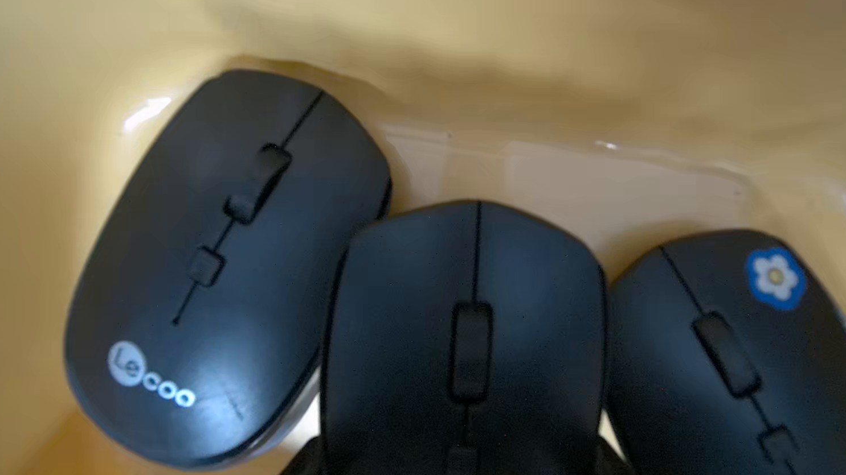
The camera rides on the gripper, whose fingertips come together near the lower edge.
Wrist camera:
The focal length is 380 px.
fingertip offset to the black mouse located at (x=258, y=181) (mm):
left by 46, up by 60, forward by 19
